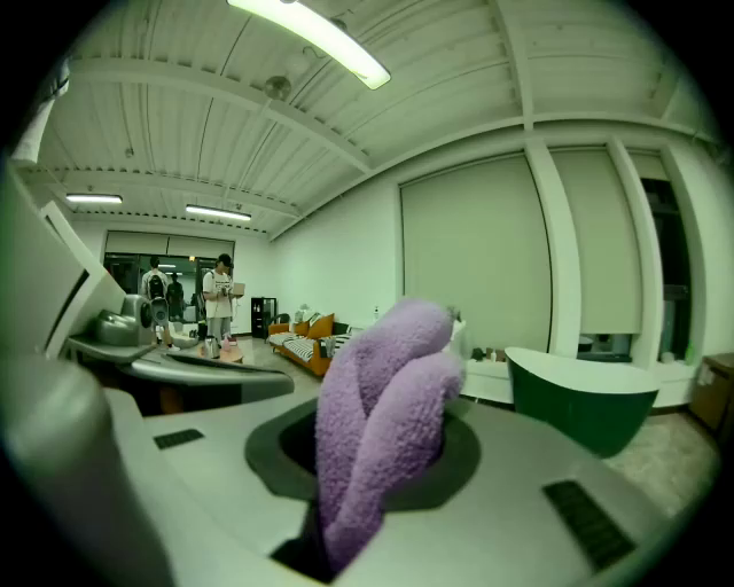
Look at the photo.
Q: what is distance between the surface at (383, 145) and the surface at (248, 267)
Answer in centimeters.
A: 418.0 centimeters.
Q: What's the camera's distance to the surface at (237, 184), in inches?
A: 83.6 inches.
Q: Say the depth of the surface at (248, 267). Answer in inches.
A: 157.2 inches.
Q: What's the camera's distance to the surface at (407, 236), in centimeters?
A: 205.4 centimeters.
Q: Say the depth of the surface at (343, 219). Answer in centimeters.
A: 257.5 centimeters.
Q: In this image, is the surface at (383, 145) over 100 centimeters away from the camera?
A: Yes.
